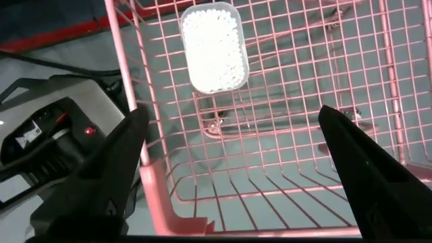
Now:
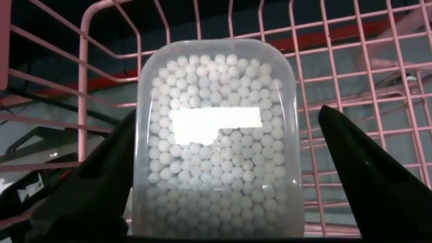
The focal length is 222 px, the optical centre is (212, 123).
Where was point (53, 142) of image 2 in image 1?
[40, 92]
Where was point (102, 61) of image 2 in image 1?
[67, 10]
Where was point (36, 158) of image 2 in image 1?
[26, 107]
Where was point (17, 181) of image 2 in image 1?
[13, 131]
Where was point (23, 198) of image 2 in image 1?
[23, 144]
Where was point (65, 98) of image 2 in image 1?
[32, 52]
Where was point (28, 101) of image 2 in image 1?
out of view
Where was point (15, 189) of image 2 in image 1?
[13, 137]
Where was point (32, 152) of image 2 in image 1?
[21, 103]
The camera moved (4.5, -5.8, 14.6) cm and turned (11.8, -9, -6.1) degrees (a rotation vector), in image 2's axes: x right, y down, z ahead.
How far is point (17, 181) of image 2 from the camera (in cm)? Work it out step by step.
Match in image 1: (13, 131)
Lens distortion: small
With the camera's turn undone = (13, 131) rotated by (-11.8, 9, 6.1) degrees = (64, 156)
Disparity in x = 64 - 17 = 47 px
Pixels from centre = 64 - 212 = -148 px
Depth = (focal length * move right - pixels from centre * move ahead) / disparity = (222 * 4.5 - (-148) * 14.6) / 47 = (999 - (-2160.8)) / 47 = 3159.8 / 47 = 67.2 cm
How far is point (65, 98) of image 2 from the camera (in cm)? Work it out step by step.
Match in image 1: (32, 52)
Lens distortion: small
With the camera's turn undone = (32, 52) rotated by (-11.8, 9, 6.1) degrees = (95, 90)
Disparity in x = 95 - 65 = 30 px
Pixels from centre = 95 - 212 = -117 px
Depth = (focal length * move right - pixels from centre * move ahead) / disparity = (222 * 4.5 - (-117) * 14.6) / 30 = (999 - (-1708.2)) / 30 = 2707.2 / 30 = 90.2 cm
